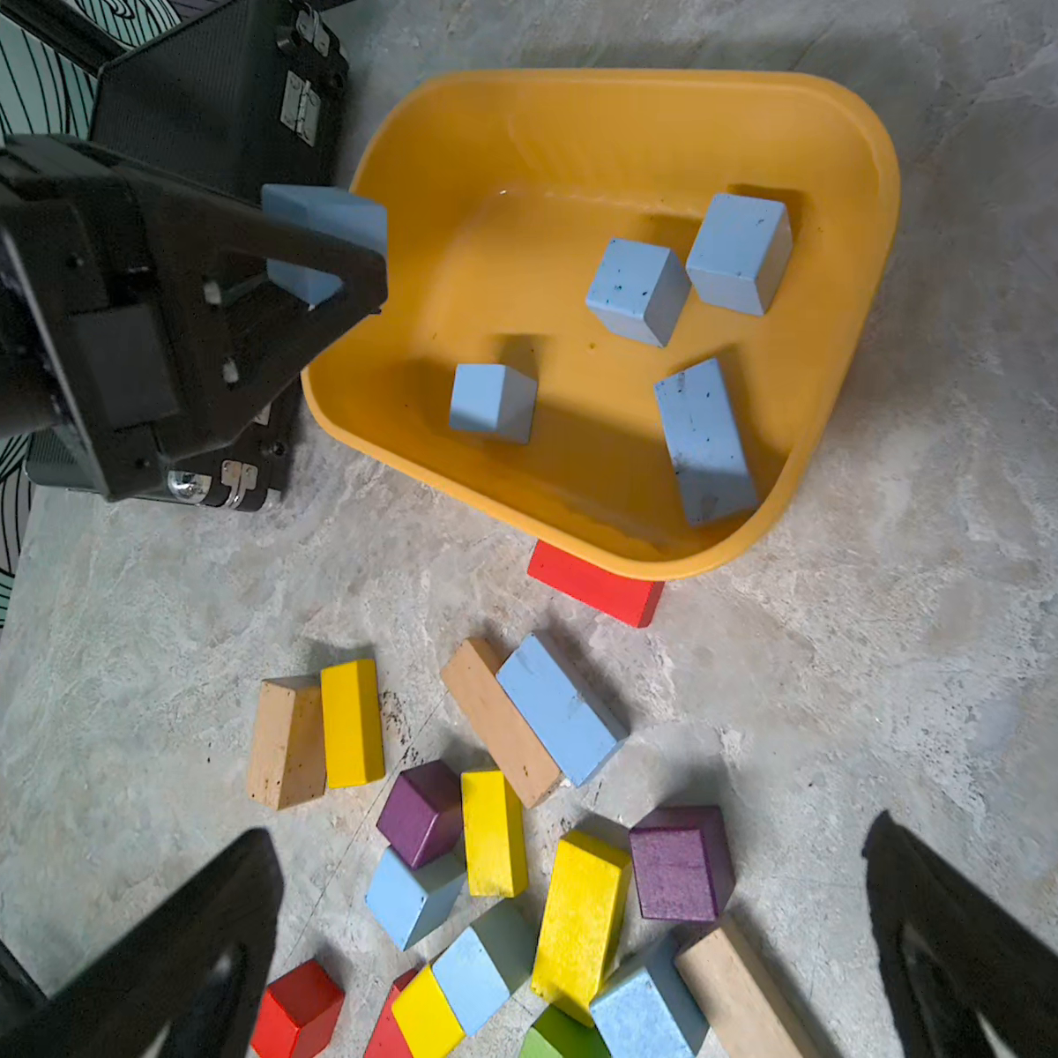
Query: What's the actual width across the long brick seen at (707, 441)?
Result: Something like 28 mm.
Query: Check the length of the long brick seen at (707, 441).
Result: My estimate is 60 mm.
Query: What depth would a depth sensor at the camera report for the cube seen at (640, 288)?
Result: Close to 246 mm.
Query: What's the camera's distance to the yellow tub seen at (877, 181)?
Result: Roughly 185 mm.
